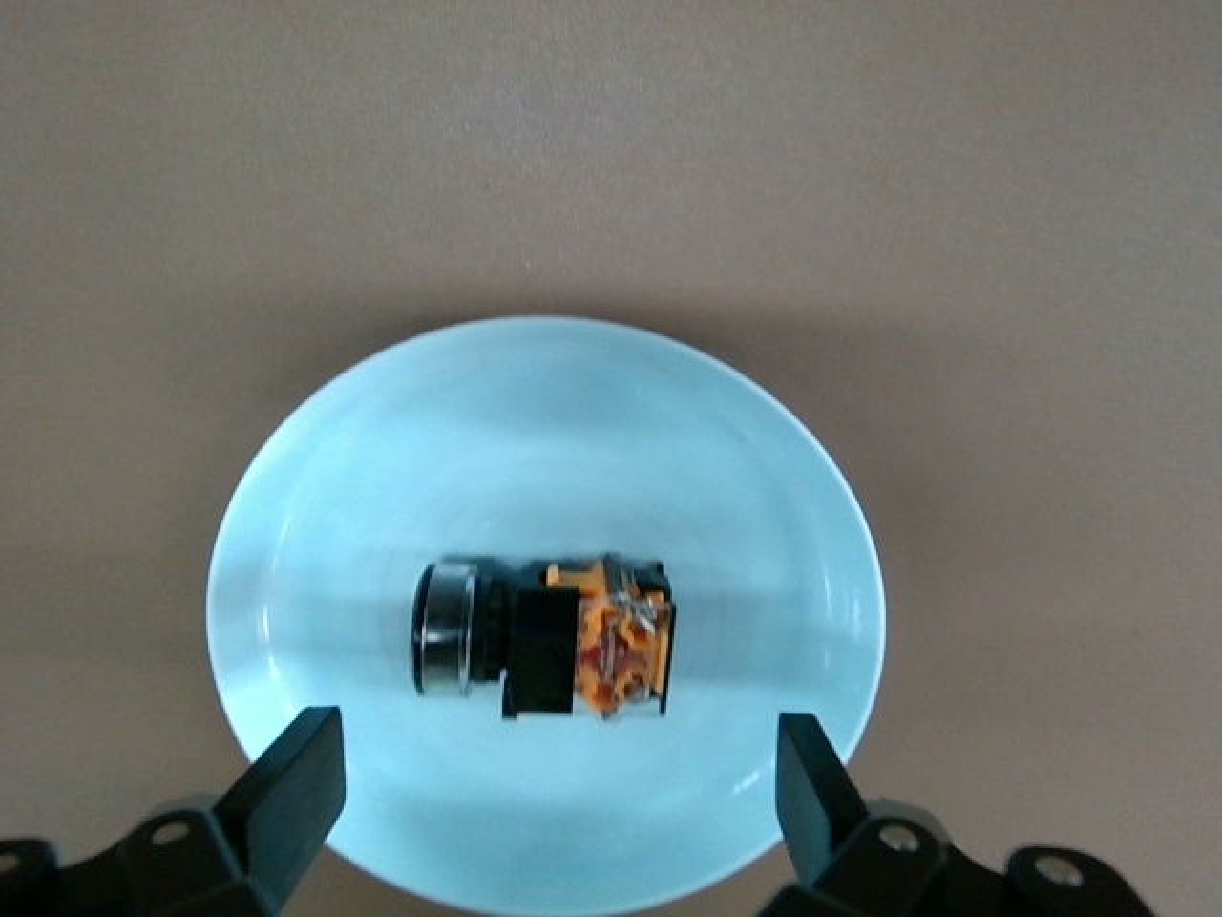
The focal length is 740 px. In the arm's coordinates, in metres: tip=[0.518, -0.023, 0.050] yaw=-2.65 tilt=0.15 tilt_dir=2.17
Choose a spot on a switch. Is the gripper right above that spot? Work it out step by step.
Switch: pixel (545, 640)
Where the gripper would land: (570, 673)
Gap right in the image ≈ -0.006 m
Gap up in the image ≈ 0.009 m
Image right, in the arm's axes = (cos(yaw), sin(yaw)) = (cos(-2.65), sin(-2.65)) = (-0.882, -0.472)
Image up, in the arm's axes = (-sin(yaw), cos(yaw)) = (0.472, -0.882)
Move = gap right × image right + gap up × image up = -0.006 × (-0.882, -0.472) + 0.009 × (0.472, -0.882) = (0.010, -0.005) m
New position = tip + move = (0.518, -0.023) + (0.010, -0.005) = (0.528, -0.028) m
Distance to move = √(0.010² + (-0.005)²) = 0.011 m
Lined up (within 0.02 m)? 0.011 < 0.02, so yes
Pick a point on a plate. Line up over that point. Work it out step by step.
Plate: pixel (556, 461)
Where the gripper would land: (570, 673)
Gap right in the image ≈ -0.004 m
Gap up in the image ≈ 0.048 m
Image right, in the arm's axes = (cos(yaw), sin(yaw)) = (cos(-2.65), sin(-2.65)) = (-0.882, -0.472)
Image up, in the arm's axes = (-sin(yaw), cos(yaw)) = (0.472, -0.882)
Move = gap right × image right + gap up × image up = -0.004 × (-0.882, -0.472) + 0.048 × (0.472, -0.882) = (0.026, -0.040) m
New position = tip + move = (0.518, -0.023) + (0.026, -0.040) = (0.544, -0.063) m
Distance to move = √(0.026² + (-0.040)²) = 0.048 m
Lined up before moving (within 0.02 m)? 0.048 ≥ 0.02, so no
